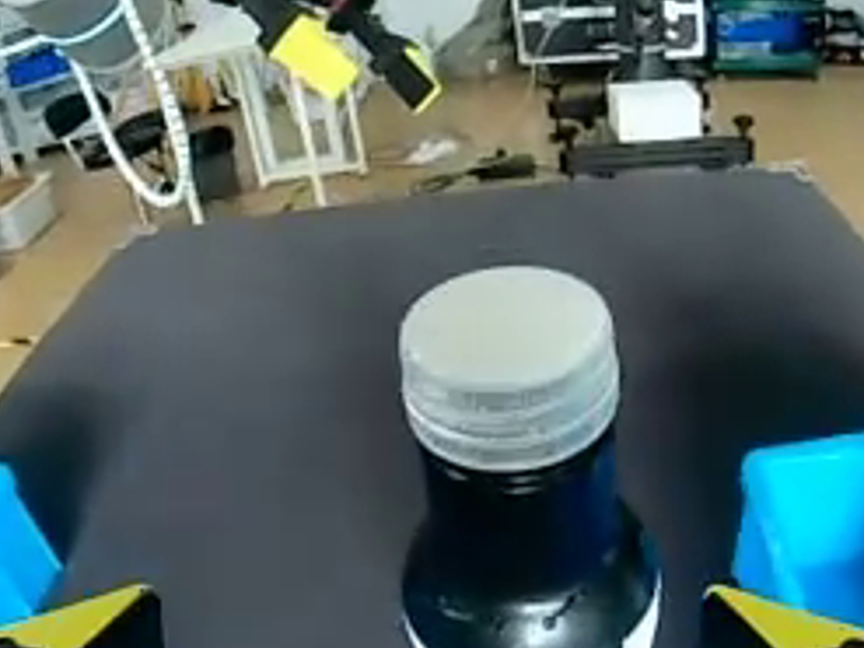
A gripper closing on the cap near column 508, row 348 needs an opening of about four centimetres.
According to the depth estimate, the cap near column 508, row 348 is thirteen centimetres from the camera.
